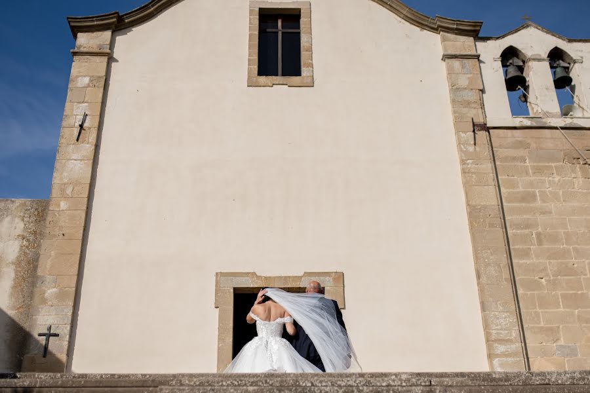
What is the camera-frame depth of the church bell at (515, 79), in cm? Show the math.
Edge pixels: (513, 64), (513, 91)
Physical size across the line of sight ≈ 36.8 cm
Size in pixels = 91 - 64 = 27 px
Focal length ≈ 590 px
Depth = focal length × physical size / size in pixels = 590 × 36.8 / 27 = 804.1 cm
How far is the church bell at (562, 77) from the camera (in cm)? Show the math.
Edge pixels: (561, 66), (561, 89)
Physical size across the line of sight ≈ 31.2 cm
Size in pixels = 89 - 66 = 23 px
Depth = focal length × physical size / size in pixels = 590 × 31.2 / 23 = 800.3 cm
